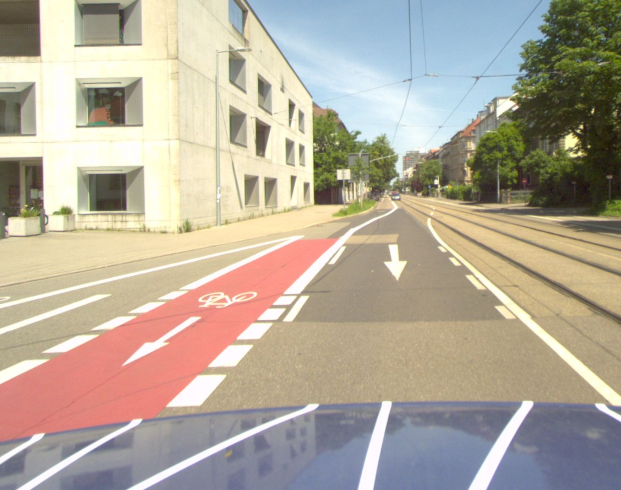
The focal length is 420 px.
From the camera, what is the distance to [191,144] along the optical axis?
61.7 ft

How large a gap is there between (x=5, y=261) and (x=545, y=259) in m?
13.9

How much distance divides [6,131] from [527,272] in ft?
77.1

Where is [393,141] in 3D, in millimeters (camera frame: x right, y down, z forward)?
(14938, -18390, 71115)

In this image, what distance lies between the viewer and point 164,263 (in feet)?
40.2

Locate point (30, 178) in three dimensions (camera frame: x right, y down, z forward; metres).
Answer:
(-13.31, -3.47, 23.13)

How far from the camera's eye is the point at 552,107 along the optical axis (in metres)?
22.8

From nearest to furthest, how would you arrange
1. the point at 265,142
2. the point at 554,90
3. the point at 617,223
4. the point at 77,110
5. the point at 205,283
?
the point at 205,283 < the point at 77,110 < the point at 617,223 < the point at 554,90 < the point at 265,142

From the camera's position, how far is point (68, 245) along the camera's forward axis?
15.5 metres

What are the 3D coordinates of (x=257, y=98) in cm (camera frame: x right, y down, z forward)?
(-322, -953, 2709)

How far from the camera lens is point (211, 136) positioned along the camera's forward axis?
20.7 metres

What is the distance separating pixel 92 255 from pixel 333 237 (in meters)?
7.70

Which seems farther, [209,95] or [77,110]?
[209,95]

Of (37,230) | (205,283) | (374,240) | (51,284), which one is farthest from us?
(37,230)

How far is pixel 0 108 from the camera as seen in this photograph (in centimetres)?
2158

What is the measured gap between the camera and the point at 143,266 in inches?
473

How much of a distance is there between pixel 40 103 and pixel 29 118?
87 cm

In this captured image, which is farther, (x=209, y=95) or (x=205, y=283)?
(x=209, y=95)

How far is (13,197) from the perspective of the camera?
22275 millimetres

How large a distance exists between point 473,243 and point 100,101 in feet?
63.1

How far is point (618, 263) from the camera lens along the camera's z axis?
28.7 ft

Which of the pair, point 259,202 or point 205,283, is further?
point 259,202

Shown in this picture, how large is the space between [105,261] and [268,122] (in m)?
19.4
